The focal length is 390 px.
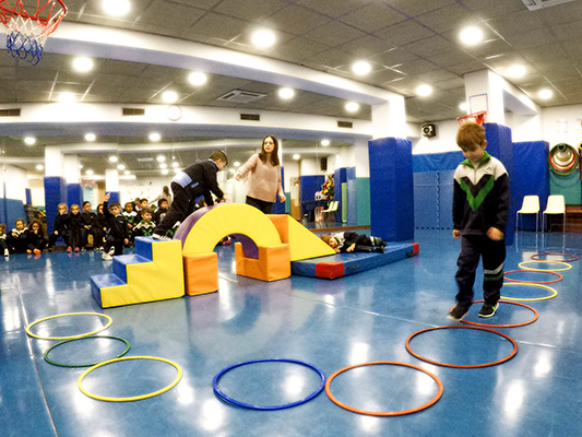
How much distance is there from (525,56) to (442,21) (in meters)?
2.51

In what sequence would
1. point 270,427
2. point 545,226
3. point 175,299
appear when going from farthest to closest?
point 545,226 > point 175,299 > point 270,427

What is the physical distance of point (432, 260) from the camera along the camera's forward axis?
19.3 feet

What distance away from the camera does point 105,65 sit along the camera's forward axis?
6752mm

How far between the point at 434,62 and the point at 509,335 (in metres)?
6.09

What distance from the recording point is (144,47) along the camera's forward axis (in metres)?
5.74

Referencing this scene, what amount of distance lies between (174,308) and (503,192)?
3014 mm

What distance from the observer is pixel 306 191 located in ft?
49.6

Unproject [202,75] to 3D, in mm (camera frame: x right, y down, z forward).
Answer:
(-1724, -2786, 7587)

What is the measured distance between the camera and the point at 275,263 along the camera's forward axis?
4875mm

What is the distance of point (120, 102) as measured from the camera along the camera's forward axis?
910 centimetres

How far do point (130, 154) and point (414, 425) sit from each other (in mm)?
11608

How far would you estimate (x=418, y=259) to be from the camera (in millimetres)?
6058

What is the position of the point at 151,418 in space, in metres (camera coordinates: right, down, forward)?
(-0.63, 0.90, 1.75)

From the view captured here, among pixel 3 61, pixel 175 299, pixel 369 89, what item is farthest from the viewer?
pixel 369 89

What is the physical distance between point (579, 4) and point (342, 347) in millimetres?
5851

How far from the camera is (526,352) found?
228 cm

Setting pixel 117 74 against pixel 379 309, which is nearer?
pixel 379 309

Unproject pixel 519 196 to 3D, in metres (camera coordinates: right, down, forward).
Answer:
(6.23, -0.61, 10.33)

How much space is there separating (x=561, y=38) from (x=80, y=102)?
9.58 meters

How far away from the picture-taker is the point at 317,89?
26.0 ft

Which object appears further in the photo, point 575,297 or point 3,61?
point 3,61

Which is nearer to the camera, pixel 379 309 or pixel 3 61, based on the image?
pixel 379 309
